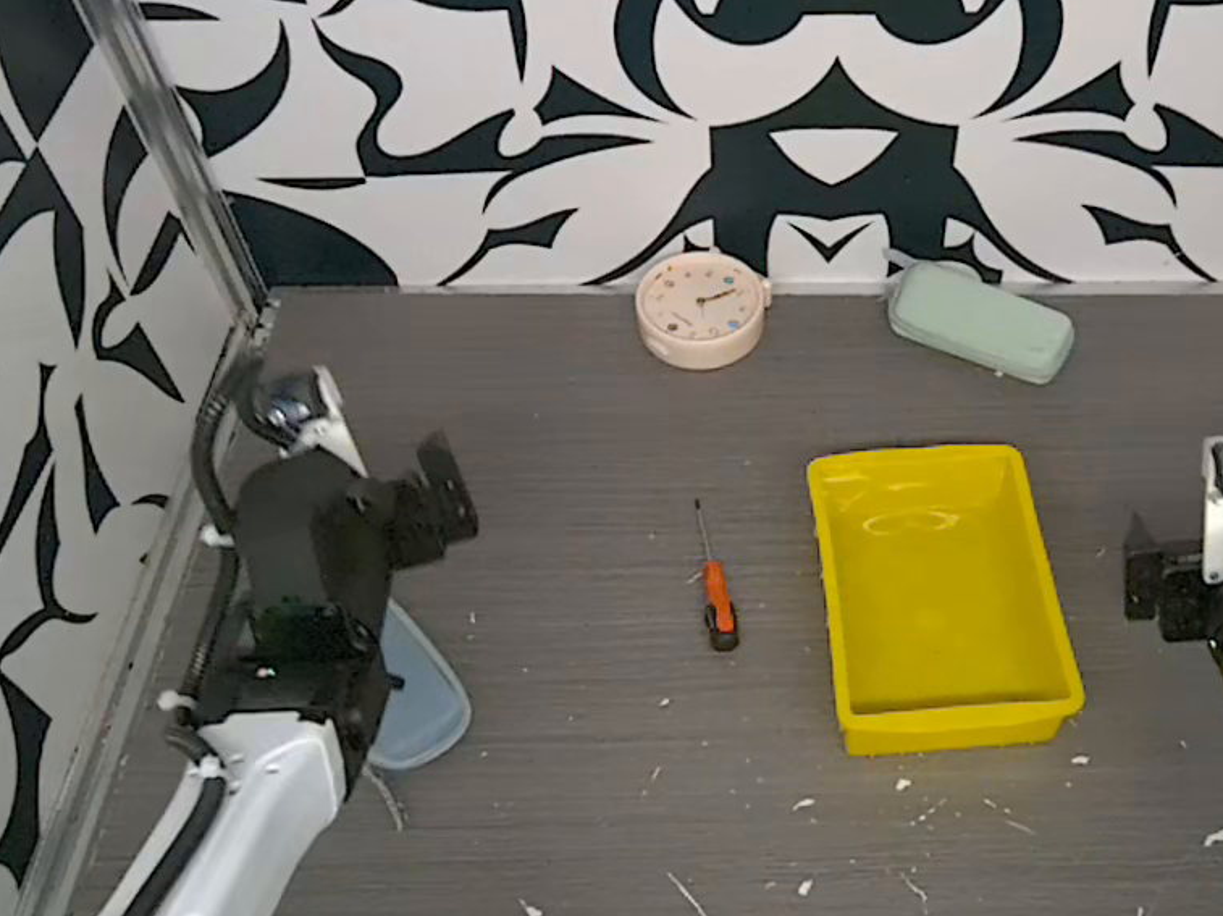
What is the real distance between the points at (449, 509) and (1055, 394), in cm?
60.0
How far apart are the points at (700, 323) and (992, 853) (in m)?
0.550
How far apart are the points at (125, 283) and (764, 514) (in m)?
0.596
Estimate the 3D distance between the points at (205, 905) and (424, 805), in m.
0.437
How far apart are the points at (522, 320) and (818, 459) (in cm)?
38.3
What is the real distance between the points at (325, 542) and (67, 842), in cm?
51.2
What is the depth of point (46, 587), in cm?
95.5
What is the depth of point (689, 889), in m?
0.863
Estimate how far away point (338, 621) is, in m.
0.653
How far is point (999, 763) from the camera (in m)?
0.919
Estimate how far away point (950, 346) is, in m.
1.178
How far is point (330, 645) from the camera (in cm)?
66.1
